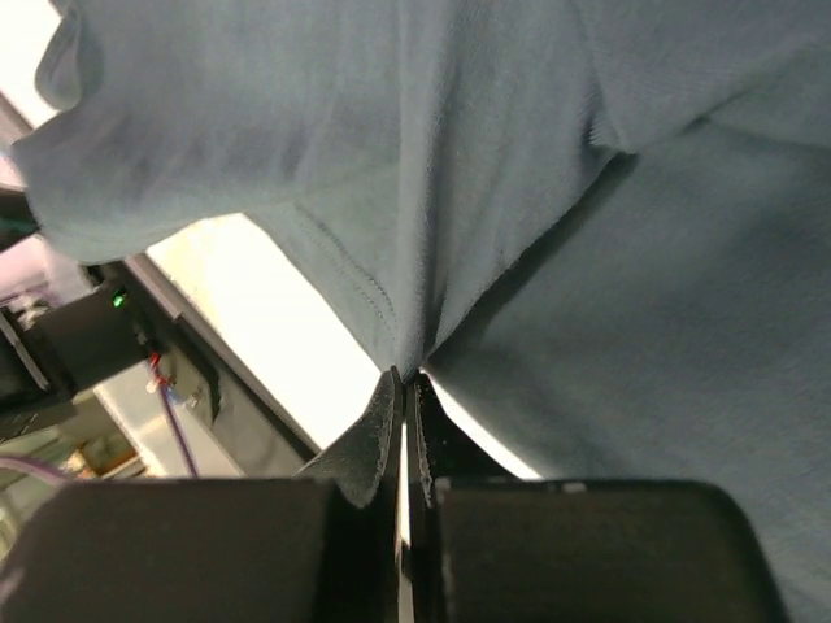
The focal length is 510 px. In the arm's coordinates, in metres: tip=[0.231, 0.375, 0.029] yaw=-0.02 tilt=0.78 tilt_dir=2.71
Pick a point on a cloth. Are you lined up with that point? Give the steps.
Cloth: pixel (555, 204)
Spot straight below the gripper: (433, 363)
Error right in the picture ≈ 0.034 m
Error up in the picture ≈ 0.062 m
Picture right, in the arm's axes = (cos(yaw), sin(yaw)) = (cos(-0.02), sin(-0.02)) = (1.000, -0.020)
Picture up, in the arm's axes = (-sin(yaw), cos(yaw)) = (0.020, 1.000)
Move = error right × picture right + error up × picture up = 0.034 × (1.000, -0.020) + 0.062 × (0.020, 1.000) = (0.035, 0.061) m
Target = tip + move = (0.231, 0.375) + (0.035, 0.061) = (0.266, 0.436) m
Distance to move = √(0.035² + 0.061²) = 0.070 m
Lined up (within 0.02 m)? 0.070 ≥ 0.02, so no
